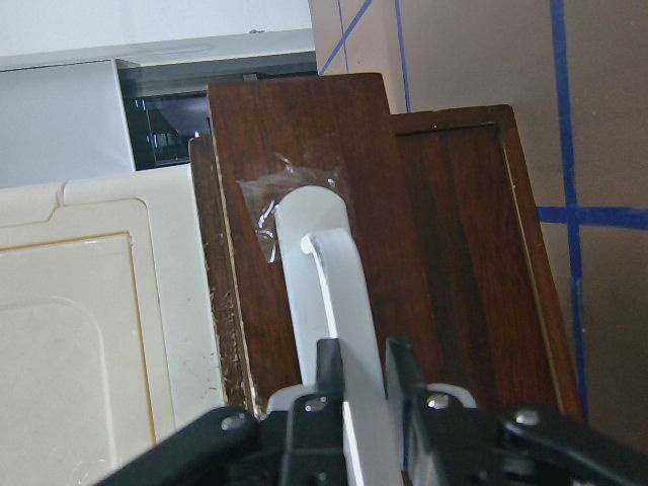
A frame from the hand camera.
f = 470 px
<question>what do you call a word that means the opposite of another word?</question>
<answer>an antonym</answer>
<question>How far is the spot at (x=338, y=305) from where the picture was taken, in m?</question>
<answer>0.156 meters</answer>
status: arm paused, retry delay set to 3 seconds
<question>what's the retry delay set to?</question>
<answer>3 seconds</answer>
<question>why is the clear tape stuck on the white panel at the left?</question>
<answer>the clear tape is actually on the dark wood, not on the white panel.</answer>
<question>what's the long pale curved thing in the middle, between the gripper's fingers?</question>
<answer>a handle</answer>
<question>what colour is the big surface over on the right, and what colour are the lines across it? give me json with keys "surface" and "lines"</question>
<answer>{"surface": "brown", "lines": "blue"}</answer>
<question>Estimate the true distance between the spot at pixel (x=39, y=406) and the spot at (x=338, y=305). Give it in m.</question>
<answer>0.177 meters</answer>
